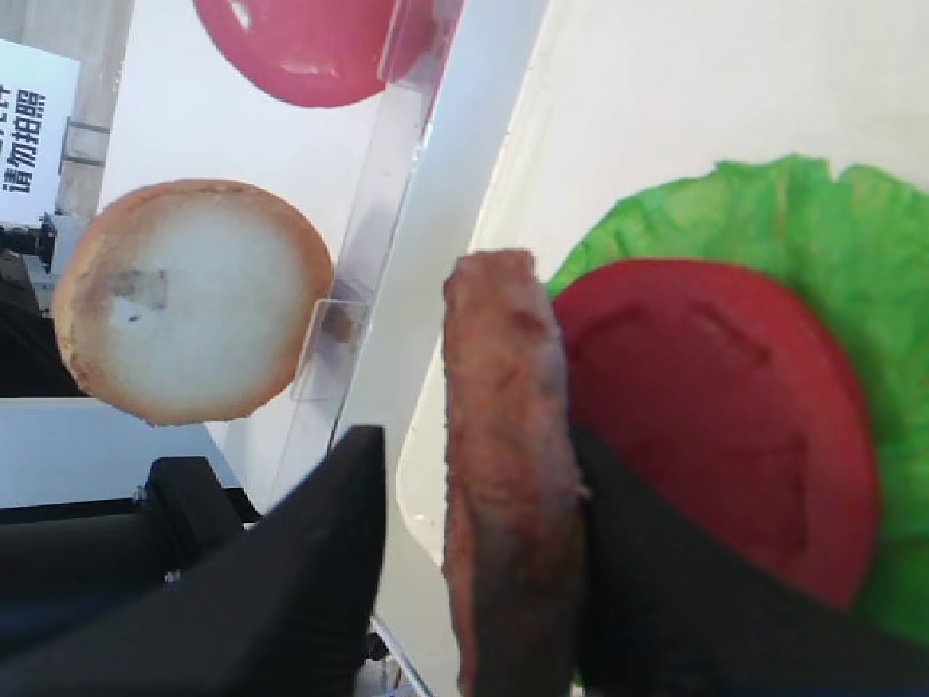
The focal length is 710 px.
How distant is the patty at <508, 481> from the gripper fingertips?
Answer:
Around 30 mm to the patty at <508, 481>.
